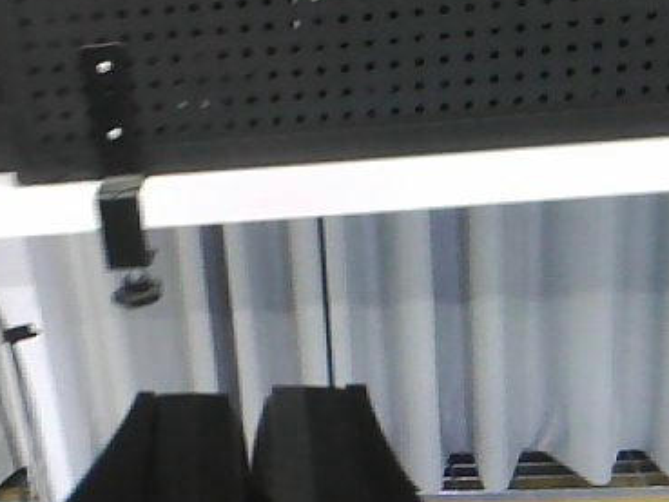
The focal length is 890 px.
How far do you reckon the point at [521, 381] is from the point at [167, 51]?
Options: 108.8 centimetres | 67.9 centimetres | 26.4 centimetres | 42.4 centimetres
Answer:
108.8 centimetres
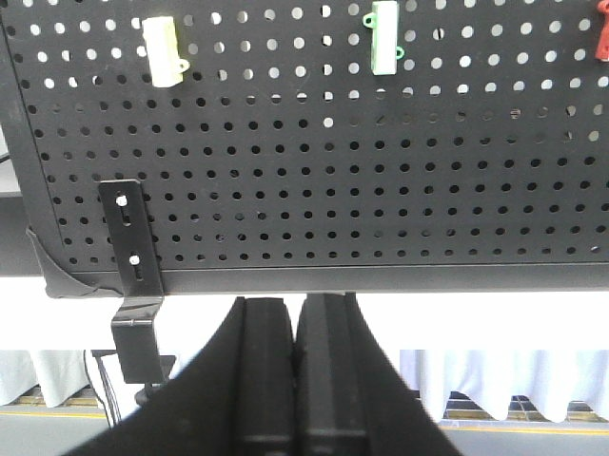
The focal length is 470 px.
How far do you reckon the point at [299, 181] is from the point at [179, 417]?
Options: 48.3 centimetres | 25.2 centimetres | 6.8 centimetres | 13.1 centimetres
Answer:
25.2 centimetres
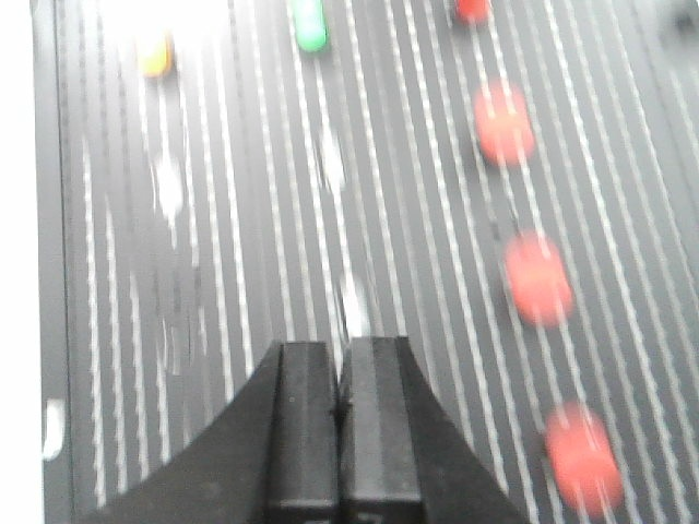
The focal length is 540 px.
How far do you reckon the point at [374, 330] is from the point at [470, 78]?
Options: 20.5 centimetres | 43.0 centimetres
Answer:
20.5 centimetres
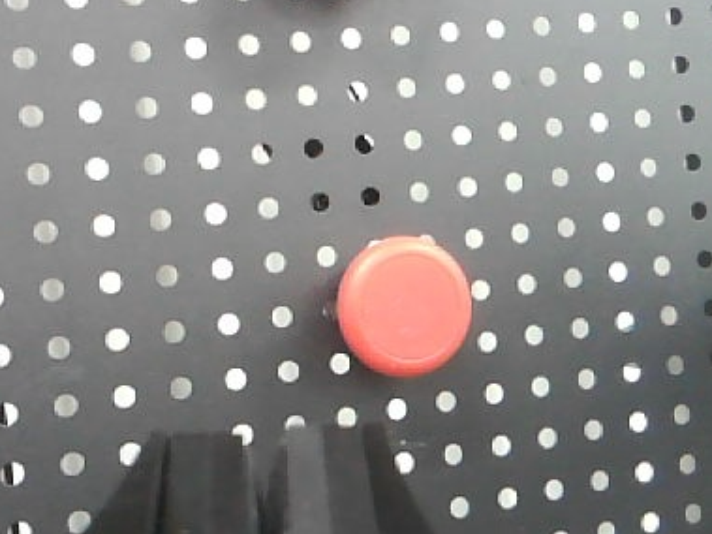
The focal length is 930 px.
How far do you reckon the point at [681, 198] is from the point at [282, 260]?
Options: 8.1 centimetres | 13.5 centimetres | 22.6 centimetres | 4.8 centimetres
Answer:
13.5 centimetres
